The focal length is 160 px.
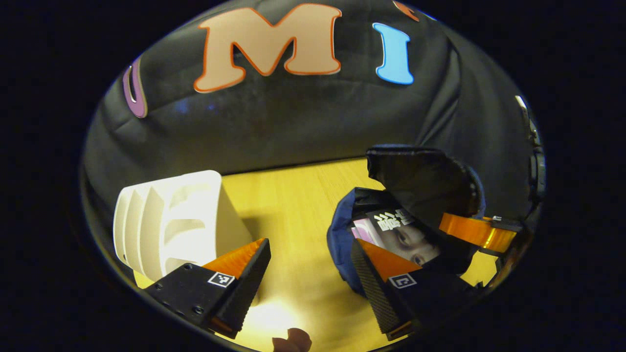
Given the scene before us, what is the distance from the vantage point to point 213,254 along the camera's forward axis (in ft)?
0.42

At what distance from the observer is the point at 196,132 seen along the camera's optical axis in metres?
0.29

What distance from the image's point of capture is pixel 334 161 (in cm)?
53.2

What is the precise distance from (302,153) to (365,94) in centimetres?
26.4

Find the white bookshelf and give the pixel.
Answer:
(171, 225)

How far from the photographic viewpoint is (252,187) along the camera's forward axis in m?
0.43

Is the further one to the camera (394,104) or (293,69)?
(394,104)

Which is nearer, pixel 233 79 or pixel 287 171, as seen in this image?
pixel 233 79

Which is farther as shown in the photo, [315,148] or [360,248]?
[315,148]

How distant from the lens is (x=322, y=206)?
40.6cm

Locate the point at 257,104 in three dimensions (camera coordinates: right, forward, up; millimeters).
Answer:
(-121, 292, 187)

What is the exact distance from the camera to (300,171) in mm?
488

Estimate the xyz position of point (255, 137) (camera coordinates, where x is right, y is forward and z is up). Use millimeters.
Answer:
(-143, 359, 122)

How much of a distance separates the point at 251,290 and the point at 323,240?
27.9 centimetres

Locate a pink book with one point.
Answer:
[364,230]

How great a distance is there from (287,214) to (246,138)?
24.1 centimetres

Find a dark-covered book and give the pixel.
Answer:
[408,234]

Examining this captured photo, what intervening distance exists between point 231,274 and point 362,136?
1.599 feet

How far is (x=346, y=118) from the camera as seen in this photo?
388 millimetres

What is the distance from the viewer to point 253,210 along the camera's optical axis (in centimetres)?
37.3

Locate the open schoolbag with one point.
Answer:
(342, 230)
